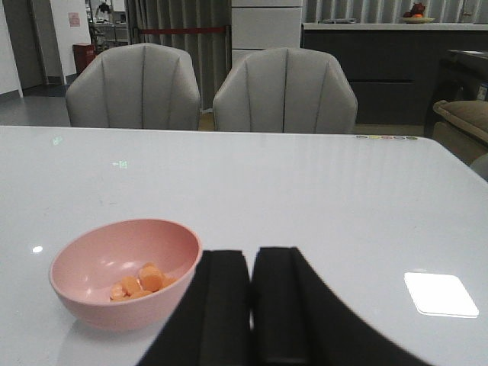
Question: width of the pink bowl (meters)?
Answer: Close to 0.128m.

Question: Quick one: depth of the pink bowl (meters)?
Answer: The pink bowl sits about 0.397m away.

